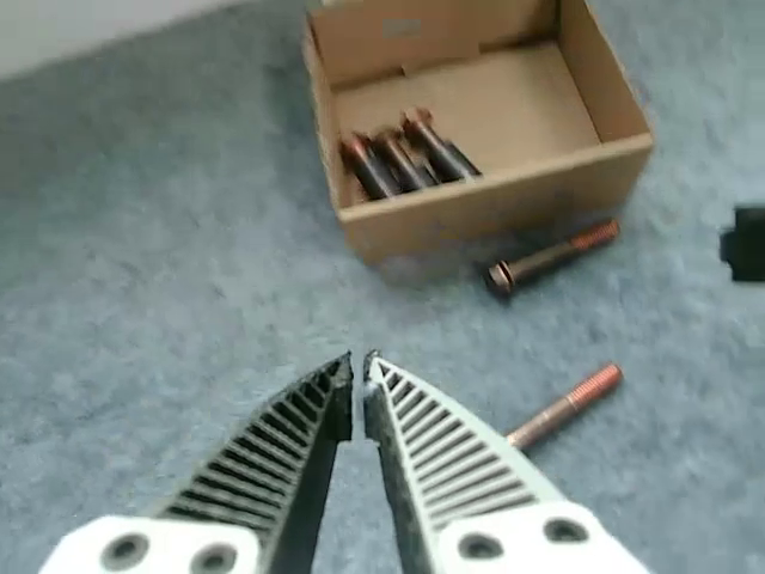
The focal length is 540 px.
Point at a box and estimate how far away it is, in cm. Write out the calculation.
Pixel: (502, 197)
Endpoints: (318, 139), (628, 85)
Size in the image = sqrt((628 - 318)^2 + (139 - 85)^2) = 315 px
Physical size: about 15.8 cm
Distance from the camera = focal length * physical size / size in the image = 540 * 15.8 / 315 = 27.1 cm
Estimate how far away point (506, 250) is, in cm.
29.3
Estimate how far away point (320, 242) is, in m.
0.314
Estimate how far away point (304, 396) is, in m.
0.112
